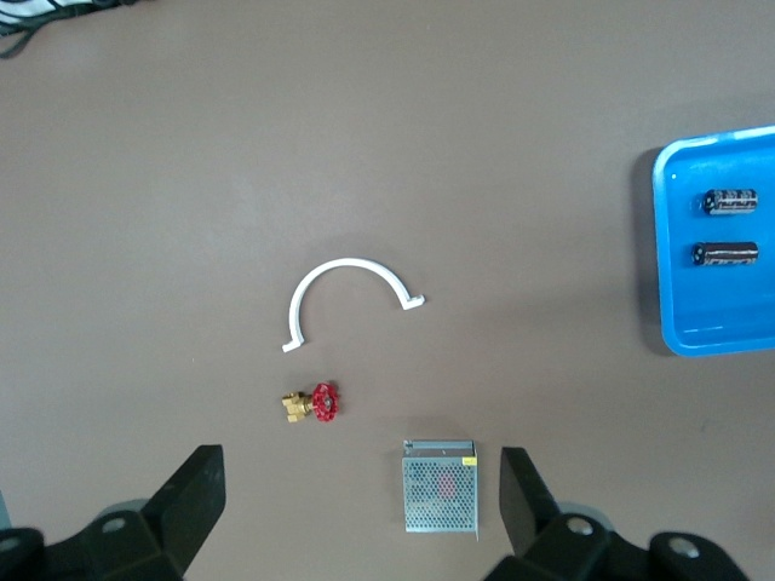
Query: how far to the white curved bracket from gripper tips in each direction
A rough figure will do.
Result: Right 3 centimeters, up 2 centimeters and forward 44 centimeters
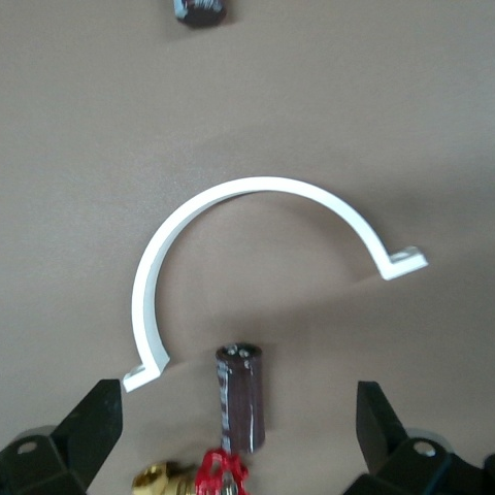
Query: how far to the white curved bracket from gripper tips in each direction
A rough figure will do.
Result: Right 9 centimeters, up 5 centimeters and forward 7 centimeters
